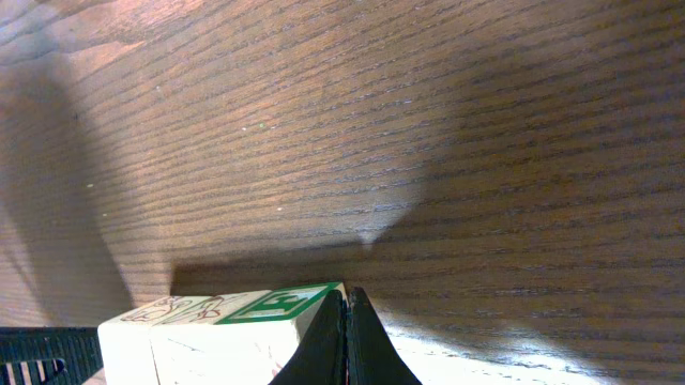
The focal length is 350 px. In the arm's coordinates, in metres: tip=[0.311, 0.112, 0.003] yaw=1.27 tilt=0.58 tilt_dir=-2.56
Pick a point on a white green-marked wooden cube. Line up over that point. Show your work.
White green-marked wooden cube: pixel (222, 340)
Where the gripper would land: (360, 300)
Offset right in the image ≈ -0.028 m
Offset up in the image ≈ -0.007 m
Image right, in the arm's axes = (cos(yaw), sin(yaw)) = (cos(1.27), sin(1.27)) = (0.296, 0.955)
Image up, in the arm's axes = (-sin(yaw), cos(yaw)) = (-0.955, 0.296)
Move = offset right · image right + offset up · image up = -0.028 · (0.296, 0.955) + (-0.007) · (-0.955, 0.296) = (-0.002, -0.029) m
Goal = tip + move = (0.311, 0.112) + (-0.002, -0.029) = (0.309, 0.083) m
Length of the move = √((-0.002)² + (-0.029)²) = 0.029 m
Lined up already (within 0.02 m)? 0.029 ≥ 0.02, so no
